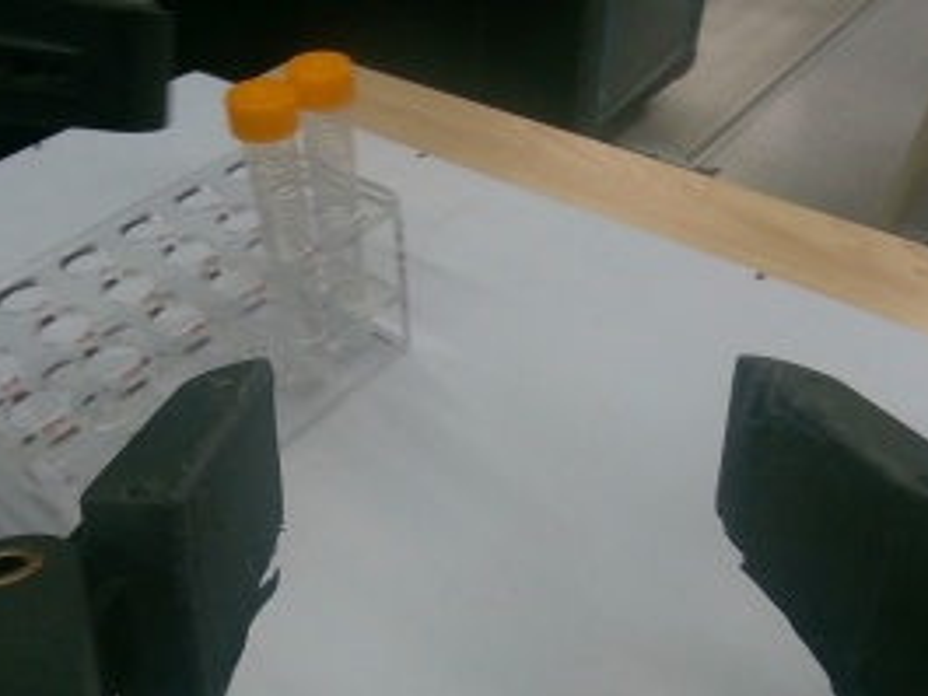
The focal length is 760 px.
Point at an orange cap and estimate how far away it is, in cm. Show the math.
Pixel: (260, 96)
Endpoints: (229, 110), (295, 110)
Size in the image = 295 − 229 = 66 px
Physical size ≈ 1.9 cm
Distance = focal length × physical size ÷ size in the image = 760 × 1.9 ÷ 66 = 21.9 cm
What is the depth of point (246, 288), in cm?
24.3
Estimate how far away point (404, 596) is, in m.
0.245
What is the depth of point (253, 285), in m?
0.244
